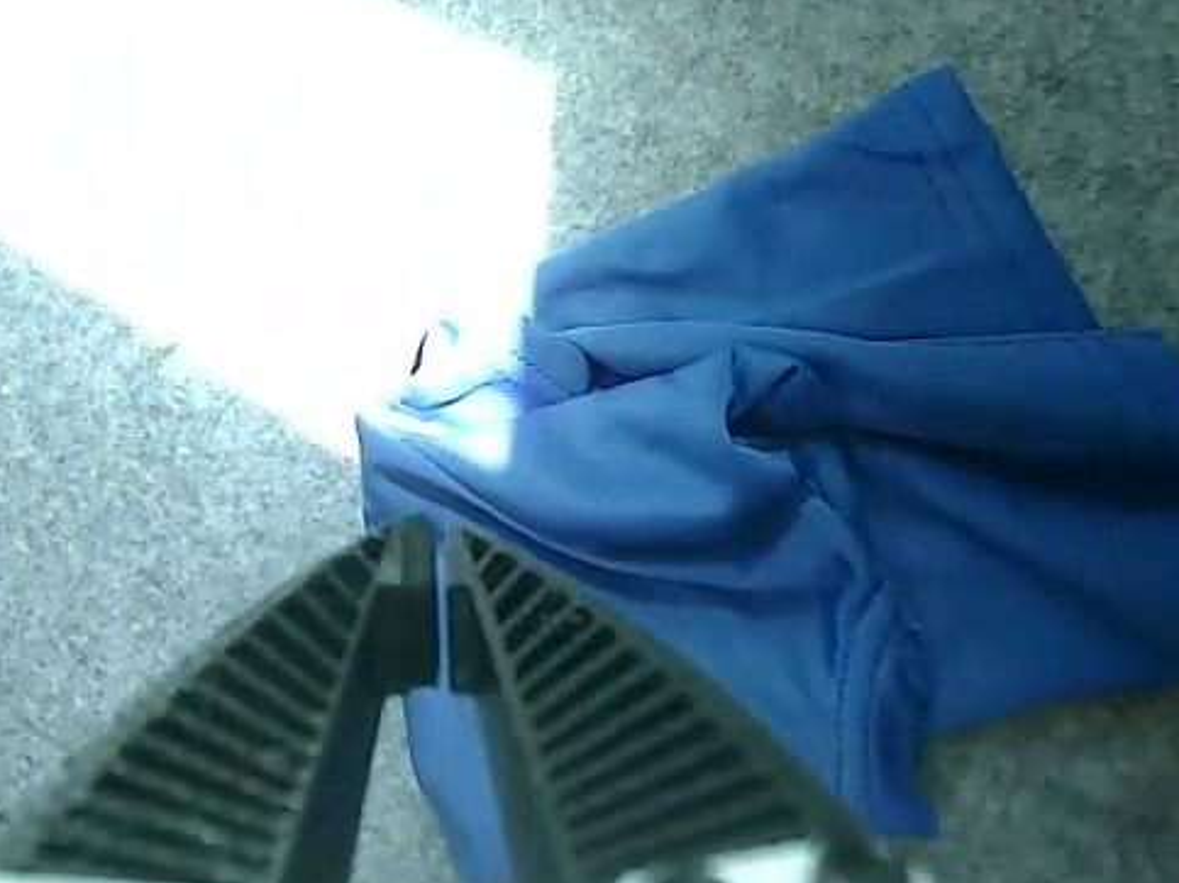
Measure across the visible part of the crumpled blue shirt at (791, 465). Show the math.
Actual size ~ 15.1 cm
Opposite edges: (656, 210), (932, 729)
Apparent size = sqrt((932 - 656)**2 + (729 - 210)**2) = 588 px
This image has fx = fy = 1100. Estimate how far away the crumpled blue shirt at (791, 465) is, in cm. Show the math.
Depth = focal length * actual size / apparent size = 1100 * 15.1 / 588 = 28.2 cm
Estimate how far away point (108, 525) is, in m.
0.330
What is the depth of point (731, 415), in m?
0.265
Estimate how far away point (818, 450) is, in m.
0.277
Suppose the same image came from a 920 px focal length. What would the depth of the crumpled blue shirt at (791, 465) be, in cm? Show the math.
Depth = focal length * actual size / apparent size = 920 * 15.1 / 588 = 23.6 cm
